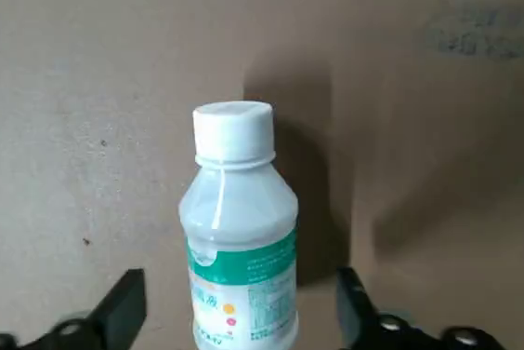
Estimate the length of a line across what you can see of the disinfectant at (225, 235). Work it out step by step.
Physical span ≈ 4.1 cm
Edge pixels: (185, 236), (296, 235)
Span in the image = sqrt((296 - 185)^2 + (236 - 235)^2) = 111 px
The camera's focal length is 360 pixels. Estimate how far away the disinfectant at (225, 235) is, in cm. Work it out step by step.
Distance from the camera = focal length * physical span / span in the image = 360 * 4.1 / 111 = 13.3 cm
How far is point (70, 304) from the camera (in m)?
0.200
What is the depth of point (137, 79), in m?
0.156
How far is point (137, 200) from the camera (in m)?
0.174
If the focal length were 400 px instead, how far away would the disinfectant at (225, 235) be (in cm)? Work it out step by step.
Distance from the camera = focal length * physical span / span in the image = 400 * 4.1 / 111 = 14.8 cm
